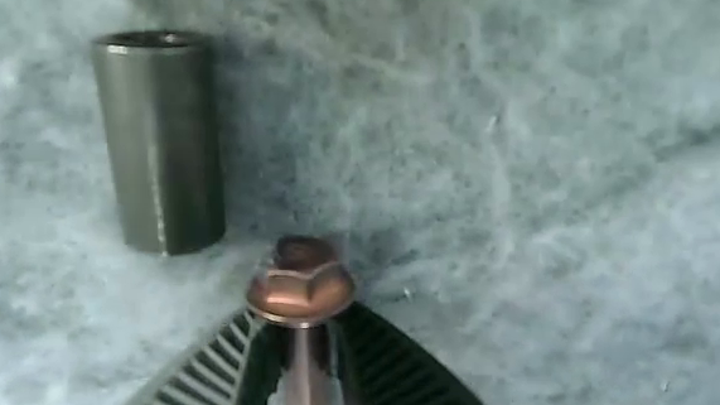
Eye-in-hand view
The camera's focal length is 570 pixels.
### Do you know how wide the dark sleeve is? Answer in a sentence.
The real-world width of the dark sleeve is close to 0.017 m.

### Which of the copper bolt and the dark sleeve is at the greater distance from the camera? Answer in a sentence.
Of the copper bolt and the dark sleeve, the one with the larger depth is the copper bolt.

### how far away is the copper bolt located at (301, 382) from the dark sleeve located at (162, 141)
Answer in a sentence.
The actual distance between the dark sleeve and the copper bolt is close to 0.056 m.

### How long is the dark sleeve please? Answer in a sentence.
The object referred to as the dark sleeve is roughly 0.034 m long.

